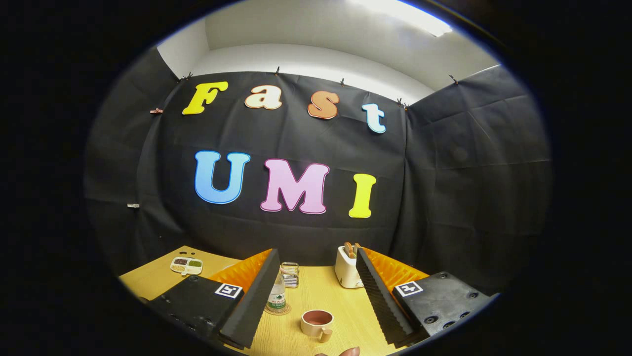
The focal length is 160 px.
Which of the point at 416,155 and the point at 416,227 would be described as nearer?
the point at 416,227

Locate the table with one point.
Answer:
[340,306]

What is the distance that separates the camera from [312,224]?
0.83 m

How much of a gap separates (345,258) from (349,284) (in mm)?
131

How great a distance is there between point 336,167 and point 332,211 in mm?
281

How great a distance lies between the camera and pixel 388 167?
100.8 centimetres

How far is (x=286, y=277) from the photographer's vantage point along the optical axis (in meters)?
0.58

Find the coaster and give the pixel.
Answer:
(280, 312)

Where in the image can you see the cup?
(316, 324)

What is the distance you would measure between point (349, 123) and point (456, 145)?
711 mm

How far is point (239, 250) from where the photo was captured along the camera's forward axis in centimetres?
73.0

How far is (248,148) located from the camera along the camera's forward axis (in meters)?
0.78

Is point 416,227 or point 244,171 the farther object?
point 416,227

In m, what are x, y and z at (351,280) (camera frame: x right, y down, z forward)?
(0.118, 0.427, 0.520)

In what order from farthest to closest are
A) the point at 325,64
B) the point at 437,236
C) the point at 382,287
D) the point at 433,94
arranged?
the point at 325,64 > the point at 433,94 > the point at 437,236 > the point at 382,287

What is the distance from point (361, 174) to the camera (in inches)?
37.06

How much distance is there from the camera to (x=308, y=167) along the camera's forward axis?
854 mm

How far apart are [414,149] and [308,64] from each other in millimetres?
1294

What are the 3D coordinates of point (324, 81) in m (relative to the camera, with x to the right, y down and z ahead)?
(0.027, -0.879, 0.985)

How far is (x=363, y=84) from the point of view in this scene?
3.785 ft
